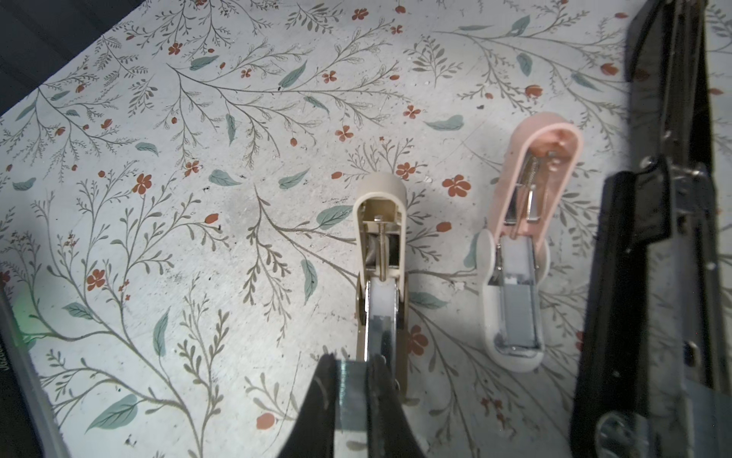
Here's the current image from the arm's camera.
Prompt: What is the Euclidean distance between the pink stapler at (522, 245) and the beige stapler at (380, 245)? Measure in cm. Return JSON.
Response: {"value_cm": 7.5}

Prompt: checking depth order, pixel (189, 170) or the pink stapler at (522, 245) nearer the camera? Return JSON.
Response: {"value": "pink stapler at (522, 245)"}

Prompt: Give me the range from the camera to the beige stapler at (380, 245). Measure in cm. Return JSON.
Response: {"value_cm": 12.2}

Prompt: Give an estimate of the distance between pixel (112, 118) and pixel (189, 170). Measure in cm. Return JSON.
Response: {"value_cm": 12.9}

Prompt: Between pixel (503, 355) and pixel (145, 39), how far is it? Measure in cm. Return JSON.
Response: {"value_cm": 45.2}

